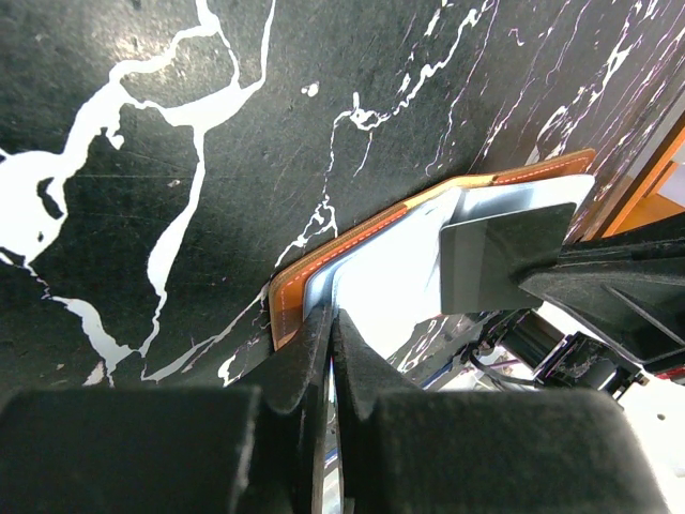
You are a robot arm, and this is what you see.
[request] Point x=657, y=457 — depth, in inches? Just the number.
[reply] 16.5
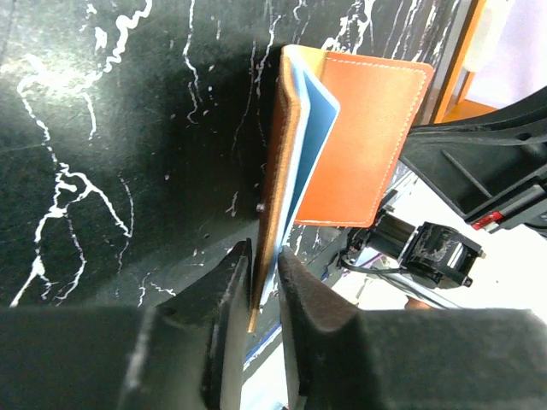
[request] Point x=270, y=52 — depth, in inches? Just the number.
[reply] 5.8
